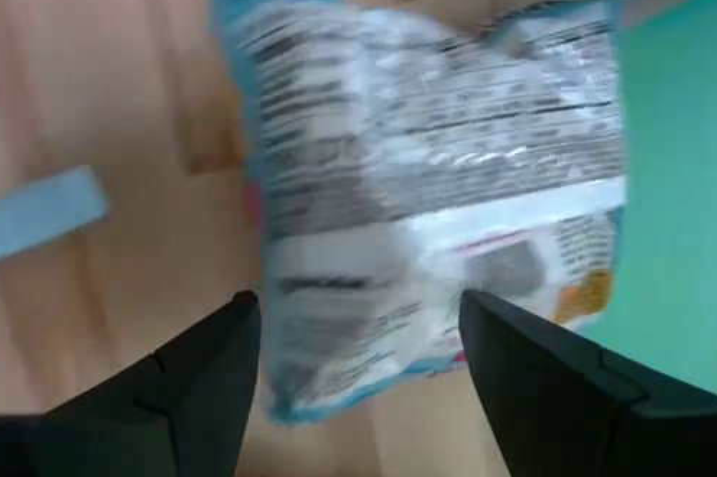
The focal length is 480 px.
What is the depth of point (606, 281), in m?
0.15
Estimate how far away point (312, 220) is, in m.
0.11
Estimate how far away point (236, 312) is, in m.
0.09
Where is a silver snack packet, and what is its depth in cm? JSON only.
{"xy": [431, 197], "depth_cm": 11.3}
